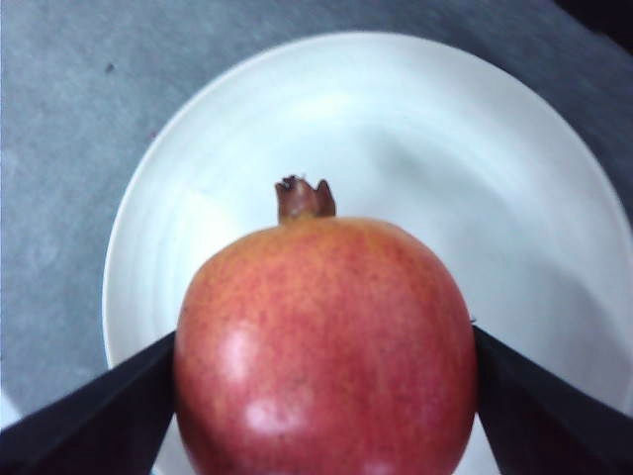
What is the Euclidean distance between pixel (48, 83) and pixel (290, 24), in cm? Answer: roughly 12.6 cm
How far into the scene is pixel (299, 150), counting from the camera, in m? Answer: roughly 0.195 m
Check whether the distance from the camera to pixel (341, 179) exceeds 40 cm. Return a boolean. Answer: false
